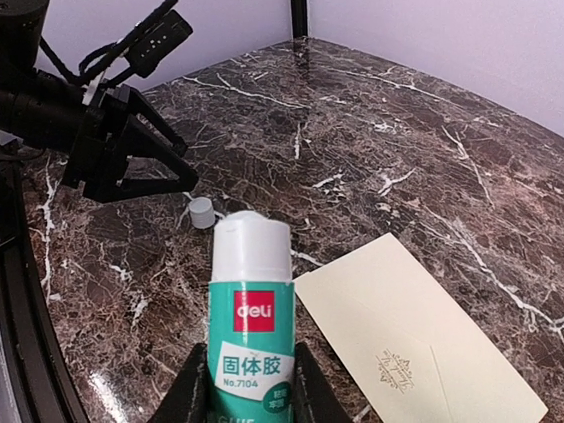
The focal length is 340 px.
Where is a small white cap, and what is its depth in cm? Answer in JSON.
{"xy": [201, 207], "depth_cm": 32.9}
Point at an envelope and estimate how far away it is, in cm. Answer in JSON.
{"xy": [423, 363], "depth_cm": 20.4}
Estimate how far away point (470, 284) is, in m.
0.25
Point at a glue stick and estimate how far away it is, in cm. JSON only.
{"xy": [252, 338], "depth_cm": 7.6}
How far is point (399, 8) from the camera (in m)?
0.59
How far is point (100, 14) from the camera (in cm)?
54.1
